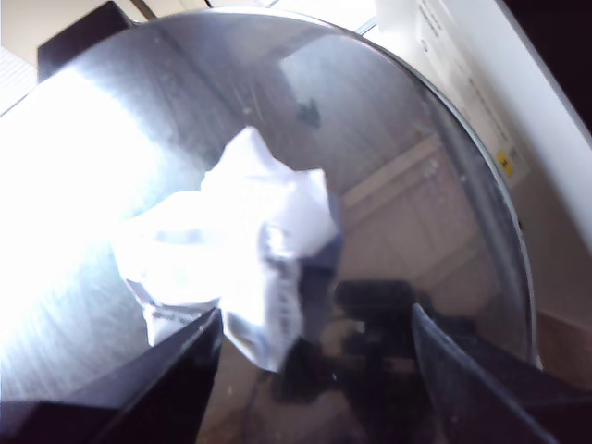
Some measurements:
Find the distance between the round shiny table near (416, 184) and the camera.
(a) 76.4 centimetres
(b) 36.5 centimetres
(c) 17.5 centimetres
(d) 8.4 centimetres
-> (c)
Find the distance between the spot at (562, 400) and the camera.
(a) 4.1 centimetres
(b) 13.9 centimetres
(c) 7.6 centimetres
-> (c)
Find the distance between the spot at (318, 44) and the camera.
(a) 19.6 centimetres
(b) 42.1 centimetres
-> (a)
